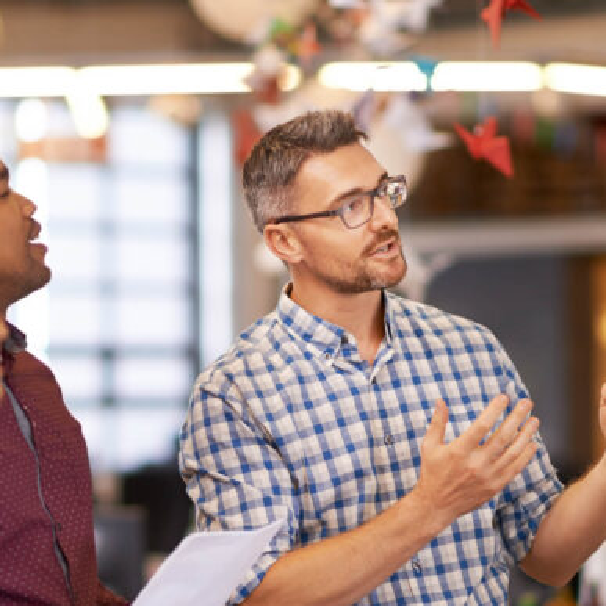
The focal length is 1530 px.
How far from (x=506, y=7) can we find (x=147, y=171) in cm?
754

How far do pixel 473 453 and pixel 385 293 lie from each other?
0.53m

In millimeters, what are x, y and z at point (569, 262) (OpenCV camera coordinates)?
(1767, -270, 10182)

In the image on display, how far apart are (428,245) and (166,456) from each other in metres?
2.31

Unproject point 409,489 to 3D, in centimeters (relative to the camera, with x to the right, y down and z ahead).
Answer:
(17, 30, 245)

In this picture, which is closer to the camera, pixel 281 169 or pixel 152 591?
pixel 152 591

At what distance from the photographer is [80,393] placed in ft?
34.3

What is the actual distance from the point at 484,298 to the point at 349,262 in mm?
7944

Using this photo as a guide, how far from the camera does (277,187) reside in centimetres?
255

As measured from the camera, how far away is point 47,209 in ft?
33.8

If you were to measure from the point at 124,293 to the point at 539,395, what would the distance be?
291 centimetres

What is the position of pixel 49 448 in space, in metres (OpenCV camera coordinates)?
(-0.38, 0.22, 2.26)

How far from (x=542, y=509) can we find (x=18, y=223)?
3.24 ft

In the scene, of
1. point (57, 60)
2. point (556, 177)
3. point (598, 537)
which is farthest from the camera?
point (556, 177)

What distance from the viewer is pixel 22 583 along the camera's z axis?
2.11m

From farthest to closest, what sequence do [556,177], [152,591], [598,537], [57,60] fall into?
1. [556,177]
2. [57,60]
3. [598,537]
4. [152,591]

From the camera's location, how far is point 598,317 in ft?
33.7

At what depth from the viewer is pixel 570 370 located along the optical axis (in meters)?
10.2

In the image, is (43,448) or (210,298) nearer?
(43,448)

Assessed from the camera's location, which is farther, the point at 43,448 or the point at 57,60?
the point at 57,60

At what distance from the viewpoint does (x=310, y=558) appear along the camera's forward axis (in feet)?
7.37

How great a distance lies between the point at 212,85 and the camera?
6819mm

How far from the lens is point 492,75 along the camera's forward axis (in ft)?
20.8
